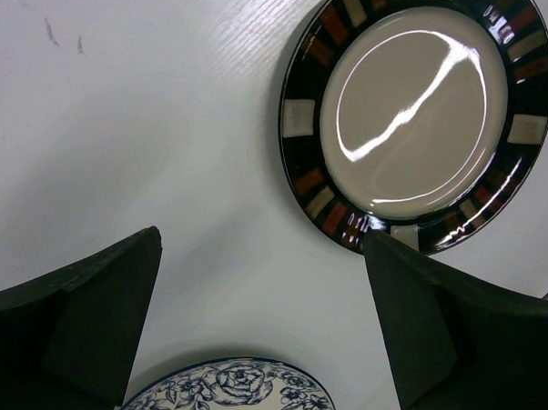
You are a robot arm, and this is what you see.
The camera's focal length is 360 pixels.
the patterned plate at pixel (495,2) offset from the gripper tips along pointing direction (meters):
0.180
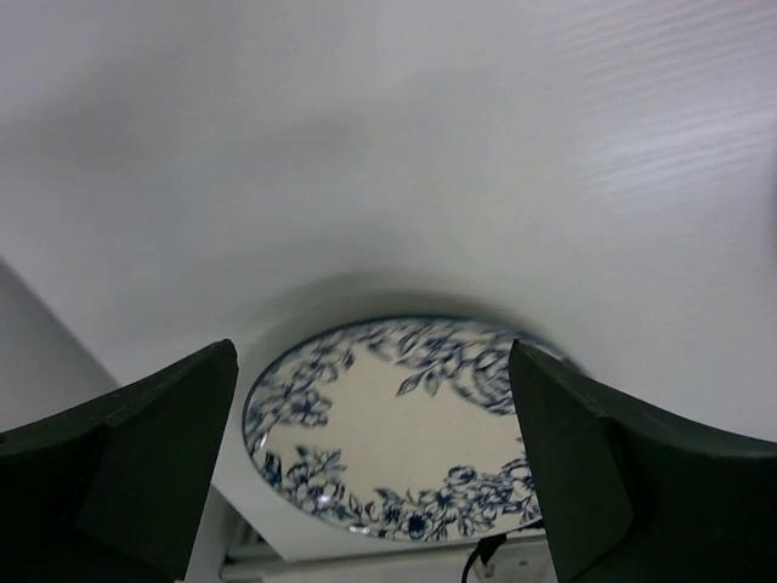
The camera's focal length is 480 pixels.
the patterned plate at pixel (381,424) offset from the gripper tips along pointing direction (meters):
0.047
